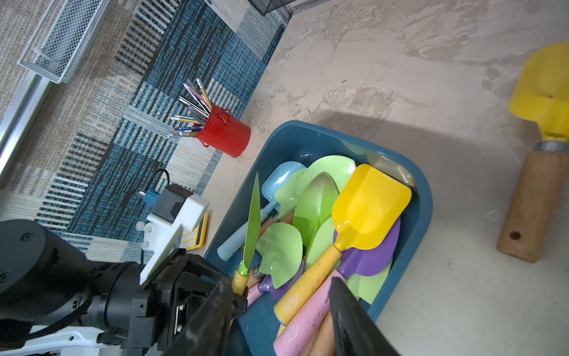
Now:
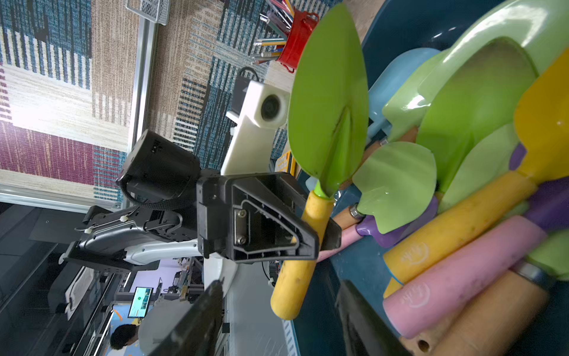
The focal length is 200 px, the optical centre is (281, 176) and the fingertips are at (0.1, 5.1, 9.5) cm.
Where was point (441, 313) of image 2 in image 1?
[305, 339]
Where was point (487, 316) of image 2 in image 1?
[326, 333]
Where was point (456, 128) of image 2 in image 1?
[311, 215]
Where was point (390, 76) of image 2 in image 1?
[278, 175]
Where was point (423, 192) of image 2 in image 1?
[296, 256]
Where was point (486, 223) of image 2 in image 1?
[324, 275]
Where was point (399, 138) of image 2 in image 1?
[284, 217]
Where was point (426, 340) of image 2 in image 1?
out of view
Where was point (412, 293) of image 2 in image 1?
[289, 331]
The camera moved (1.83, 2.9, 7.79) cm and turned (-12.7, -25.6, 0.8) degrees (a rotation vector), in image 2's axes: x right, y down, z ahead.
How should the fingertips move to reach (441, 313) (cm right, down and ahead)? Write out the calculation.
Same point in image 1: (305, 339)
Lens distortion: small
Without the rotation = (305, 339) rotated by (12.7, 25.6, -0.8) degrees = (398, 293)
Parallax in x = 398 − 441 = -43 px
Pixels from centre = 398 − 281 = 117 px
Depth = (focal length × move right − pixels from centre × move ahead) / parallax = (200 × 1.83 − 117 × 7.79) / (-43) = (366 − 911.43) / (-43) = -545.43 / (-43) = 12.7 cm
Right of the camera ≈ 10.3 cm
Down from the camera ≈ 8.1 cm
From the fingertips = (right, down, depth) − fingertips = (10.3, 8.1, 12.7) − (0.1, 5.1, 9.5) = (10.2, 3.0, 3.2) cm
Between the fingers? no
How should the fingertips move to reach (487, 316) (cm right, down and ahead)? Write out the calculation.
Same point in image 1: (326, 333)
Lens distortion: small
Without the rotation = (326, 333) rotated by (12.7, 25.6, -0.8) degrees = (424, 294)
Parallax in x = 424 − 487 = -63 px
Pixels from centre = 424 − 281 = 143 px
Depth = (focal length × move right − pixels from centre × move ahead) / parallax = (200 × 1.83 − 143 × 7.79) / (-63) = (366 − 1113.97) / (-63) = -747.97 / (-63) = 11.9 cm
Right of the camera ≈ 12.3 cm
Down from the camera ≈ 7.8 cm
From the fingertips = (right, down, depth) − fingertips = (12.3, 7.8, 11.9) − (0.1, 5.1, 9.5) = (12.2, 2.7, 2.4) cm
Between the fingers? no
